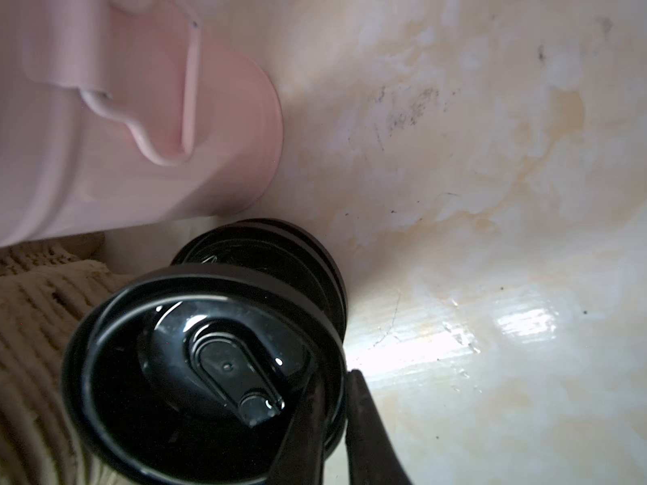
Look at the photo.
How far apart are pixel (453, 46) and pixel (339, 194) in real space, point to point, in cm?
8.3
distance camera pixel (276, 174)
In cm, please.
15.7
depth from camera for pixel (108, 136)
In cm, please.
7.1
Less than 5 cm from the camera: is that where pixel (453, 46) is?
No
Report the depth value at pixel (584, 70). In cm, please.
10.4
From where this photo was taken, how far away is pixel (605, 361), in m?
0.120
